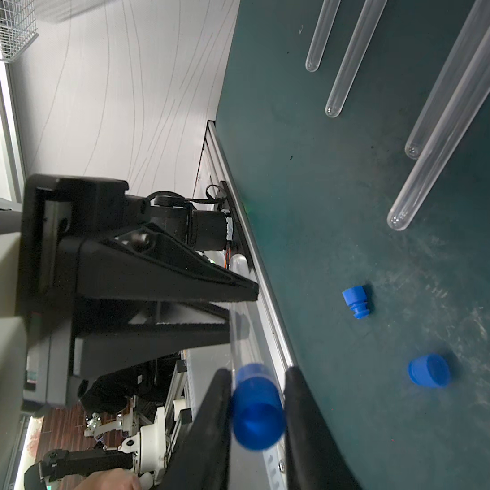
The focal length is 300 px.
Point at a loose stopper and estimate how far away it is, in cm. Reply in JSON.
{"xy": [356, 301], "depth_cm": 22.0}
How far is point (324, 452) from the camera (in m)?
0.065
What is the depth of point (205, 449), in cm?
6.8
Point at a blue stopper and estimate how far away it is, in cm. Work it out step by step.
Position in the image: (258, 410)
Endpoints: (232, 410), (281, 403)
Size in the image = sqrt((281 - 232)^2 + (410 - 403)^2) = 49 px
Real size ≈ 1.3 cm
Distance from the camera = focal length * real size / size in the image = 300 * 1.3 / 49 = 8.0 cm
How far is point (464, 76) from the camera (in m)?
0.166
